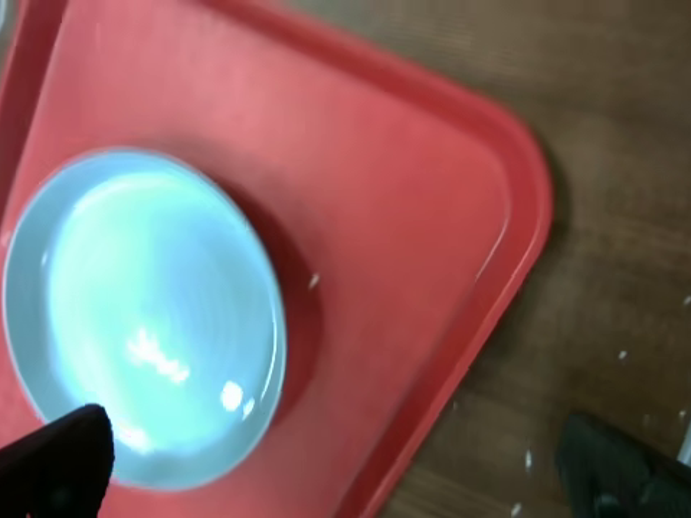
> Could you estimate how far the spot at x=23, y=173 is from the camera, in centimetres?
28.5 cm
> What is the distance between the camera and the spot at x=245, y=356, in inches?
9.8 in
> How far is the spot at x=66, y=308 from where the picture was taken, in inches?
11.2 in
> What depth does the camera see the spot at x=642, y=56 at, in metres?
0.188 m
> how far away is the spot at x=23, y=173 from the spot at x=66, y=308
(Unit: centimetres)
9.0 cm
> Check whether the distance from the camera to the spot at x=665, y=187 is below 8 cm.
No
